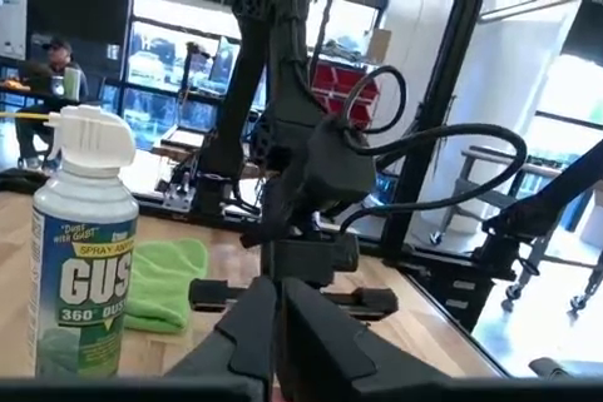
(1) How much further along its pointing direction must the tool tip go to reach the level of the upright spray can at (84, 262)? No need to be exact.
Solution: approx. 0.10 m
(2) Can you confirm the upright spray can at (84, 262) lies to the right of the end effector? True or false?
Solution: false
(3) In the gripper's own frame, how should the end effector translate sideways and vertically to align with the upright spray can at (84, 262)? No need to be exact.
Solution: left: 0.09 m, down: 0.03 m
